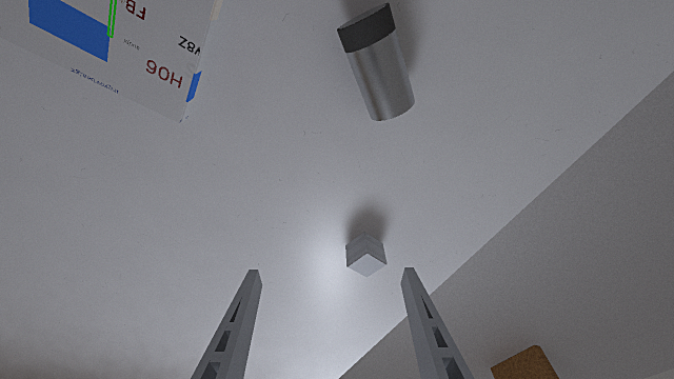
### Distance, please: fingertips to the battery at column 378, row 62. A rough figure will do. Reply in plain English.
Right now, the battery at column 378, row 62 is 12 centimetres from the gripper tips.

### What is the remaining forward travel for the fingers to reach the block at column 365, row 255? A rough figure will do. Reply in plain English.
Projected onto the approach axis, the distance from the fingertips to the block at column 365, row 255 comes to 10 centimetres.

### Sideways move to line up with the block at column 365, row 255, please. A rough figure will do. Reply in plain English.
The off-center distance of the block at column 365, row 255 from the gripper centerline is 3 centimetres right.

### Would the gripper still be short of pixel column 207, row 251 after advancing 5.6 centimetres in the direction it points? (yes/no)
yes

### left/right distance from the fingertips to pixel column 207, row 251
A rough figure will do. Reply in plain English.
The arm's lateral step to align the jaws with pixel column 207, row 251 is 14 centimetres left.

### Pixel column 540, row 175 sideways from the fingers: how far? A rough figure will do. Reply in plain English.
Relative to the jaws, the side-to-side position of pixel column 540, row 175 is 20 centimetres right.

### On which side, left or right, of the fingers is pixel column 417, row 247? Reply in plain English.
To reach pixel column 417, row 247, the hand has to go right.

